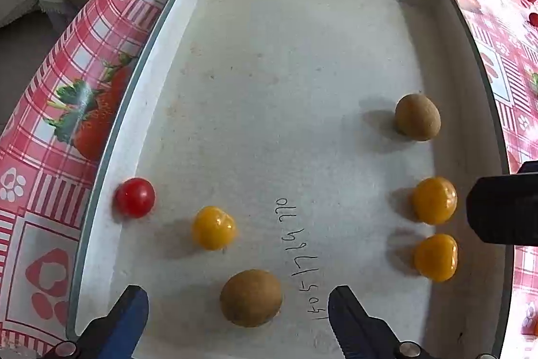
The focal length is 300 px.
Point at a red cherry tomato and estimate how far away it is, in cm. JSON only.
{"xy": [135, 198], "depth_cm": 13.9}
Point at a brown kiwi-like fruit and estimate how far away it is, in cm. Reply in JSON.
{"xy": [250, 298], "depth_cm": 11.5}
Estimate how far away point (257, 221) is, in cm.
14.6
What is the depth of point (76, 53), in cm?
14.3
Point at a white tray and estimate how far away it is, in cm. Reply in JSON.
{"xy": [283, 52], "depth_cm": 17.0}
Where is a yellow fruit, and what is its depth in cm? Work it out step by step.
Position in the image: (214, 228)
Edge pixels: (194, 217), (232, 242)
Apparent span = √((232 − 194)² + (242 − 217)²) = 45 px
True span ≈ 2.0 cm
Depth = focal length × true span ÷ apparent span = 300 × 2.0 ÷ 45 = 13.3 cm
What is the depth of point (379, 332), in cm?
7.7
